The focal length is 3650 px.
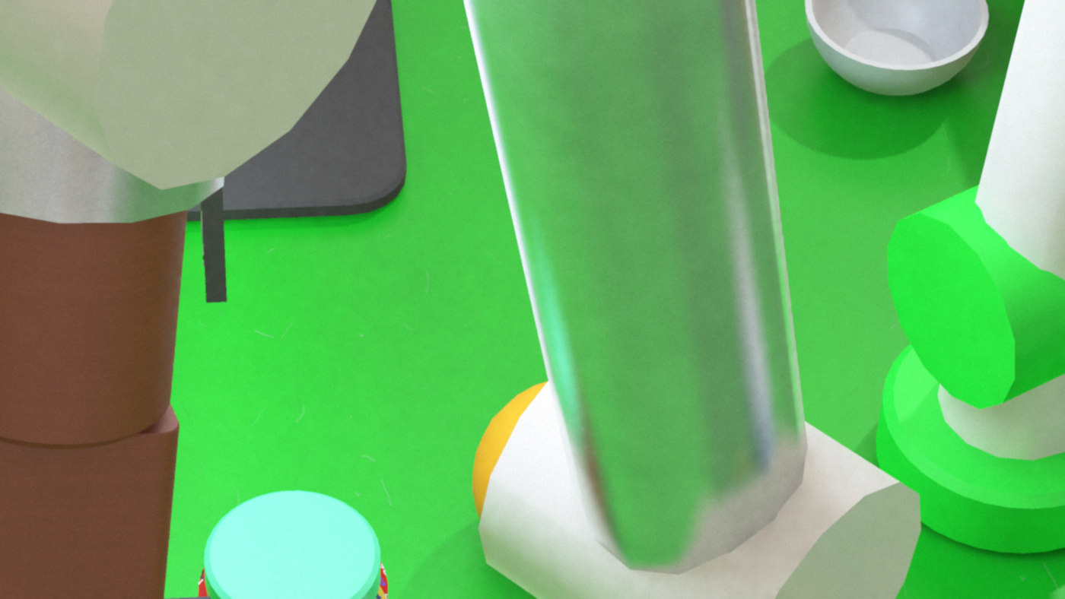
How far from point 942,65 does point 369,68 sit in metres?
0.256

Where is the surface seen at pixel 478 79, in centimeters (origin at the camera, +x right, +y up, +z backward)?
(-2.4, 10.0, -164.9)

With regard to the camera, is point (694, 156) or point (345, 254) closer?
point (694, 156)

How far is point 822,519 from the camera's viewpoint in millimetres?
1186

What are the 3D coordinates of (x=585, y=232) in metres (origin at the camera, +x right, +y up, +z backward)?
(0.015, 0.019, -1.040)

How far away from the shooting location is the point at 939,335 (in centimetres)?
141.3

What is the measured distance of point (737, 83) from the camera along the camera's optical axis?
100.9cm

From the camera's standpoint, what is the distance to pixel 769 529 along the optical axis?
1.187m

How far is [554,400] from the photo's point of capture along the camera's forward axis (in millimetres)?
1165

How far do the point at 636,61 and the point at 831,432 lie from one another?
0.553 metres

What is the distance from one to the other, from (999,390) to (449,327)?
262mm

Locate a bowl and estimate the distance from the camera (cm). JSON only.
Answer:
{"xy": [897, 40], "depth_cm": 167.0}

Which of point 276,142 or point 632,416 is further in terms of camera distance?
point 276,142

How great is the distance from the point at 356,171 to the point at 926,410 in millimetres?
284

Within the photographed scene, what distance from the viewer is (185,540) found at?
1451 mm

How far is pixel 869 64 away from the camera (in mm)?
1612

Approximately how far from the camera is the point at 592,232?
3.408 feet

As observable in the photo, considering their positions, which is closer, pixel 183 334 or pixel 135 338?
pixel 135 338
